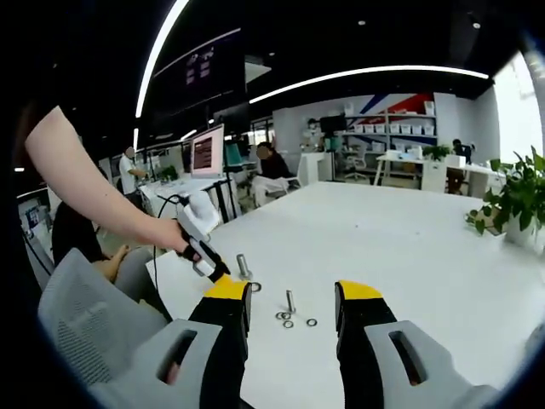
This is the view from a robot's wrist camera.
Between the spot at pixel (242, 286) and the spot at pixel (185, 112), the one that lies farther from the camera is the spot at pixel (185, 112).
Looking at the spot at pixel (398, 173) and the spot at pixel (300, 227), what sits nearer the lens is the spot at pixel (300, 227).
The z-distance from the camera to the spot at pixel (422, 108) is 353.9 centimeters.
